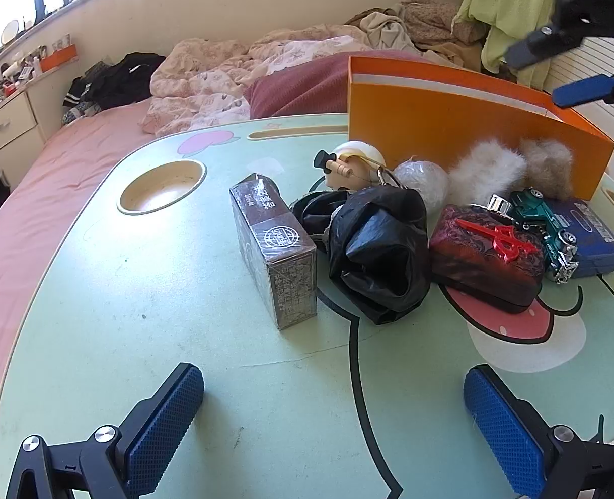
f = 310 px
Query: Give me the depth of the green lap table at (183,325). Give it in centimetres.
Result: The green lap table at (183,325) sits about 13.4 cm away.
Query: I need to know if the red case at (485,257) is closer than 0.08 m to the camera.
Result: no
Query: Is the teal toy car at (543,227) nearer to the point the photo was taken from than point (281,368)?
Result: no
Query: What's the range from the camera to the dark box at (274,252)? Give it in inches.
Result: Somewhere near 4.1 in.
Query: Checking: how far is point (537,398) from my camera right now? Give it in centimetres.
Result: 9.8 cm or so.
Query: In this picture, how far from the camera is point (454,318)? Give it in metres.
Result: That's 0.128 m.
